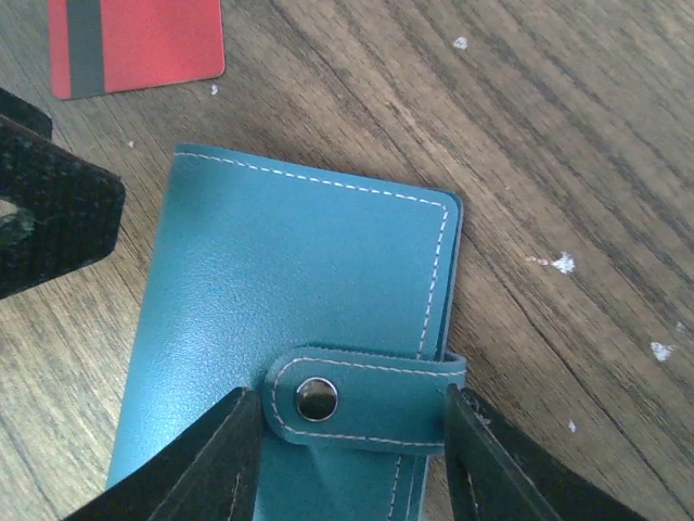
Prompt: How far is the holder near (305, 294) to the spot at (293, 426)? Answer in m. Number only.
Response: 0.029

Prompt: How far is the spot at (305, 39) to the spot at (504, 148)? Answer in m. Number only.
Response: 0.066

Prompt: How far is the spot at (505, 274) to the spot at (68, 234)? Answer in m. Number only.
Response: 0.100

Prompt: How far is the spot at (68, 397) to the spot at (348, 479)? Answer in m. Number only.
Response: 0.084

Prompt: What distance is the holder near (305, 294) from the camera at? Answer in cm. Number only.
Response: 9.7

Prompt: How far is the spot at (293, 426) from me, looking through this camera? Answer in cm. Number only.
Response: 9.3

